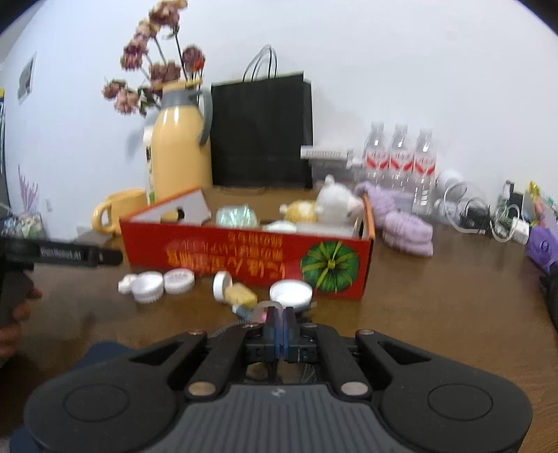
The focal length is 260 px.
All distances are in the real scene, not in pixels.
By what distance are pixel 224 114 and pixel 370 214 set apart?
47.9 cm

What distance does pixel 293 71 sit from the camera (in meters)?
0.576

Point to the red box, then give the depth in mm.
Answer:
(244, 258), 278 mm

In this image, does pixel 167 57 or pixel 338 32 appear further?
pixel 167 57

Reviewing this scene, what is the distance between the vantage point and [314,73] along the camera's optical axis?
563 mm

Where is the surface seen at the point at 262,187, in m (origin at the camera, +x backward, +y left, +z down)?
(-0.613, 0.042, -0.156)

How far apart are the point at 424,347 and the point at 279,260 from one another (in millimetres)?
167

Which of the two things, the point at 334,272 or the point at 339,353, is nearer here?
the point at 339,353

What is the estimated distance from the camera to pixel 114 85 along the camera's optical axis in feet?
1.767

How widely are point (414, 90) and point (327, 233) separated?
515 mm

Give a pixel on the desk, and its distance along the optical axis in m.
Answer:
(436, 296), 0.264 m

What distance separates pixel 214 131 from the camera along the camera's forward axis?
0.604 m

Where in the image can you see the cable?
(223, 328)

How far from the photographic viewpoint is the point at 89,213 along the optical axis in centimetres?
101.7

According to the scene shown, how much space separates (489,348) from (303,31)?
783 mm

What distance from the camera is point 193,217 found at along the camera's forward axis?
0.477 m

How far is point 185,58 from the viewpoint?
1.484 feet

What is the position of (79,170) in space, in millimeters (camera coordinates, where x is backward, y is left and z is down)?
(-942, 979, -396)

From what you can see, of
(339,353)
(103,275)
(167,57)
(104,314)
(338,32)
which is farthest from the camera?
(167,57)

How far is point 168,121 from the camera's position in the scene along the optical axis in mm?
464
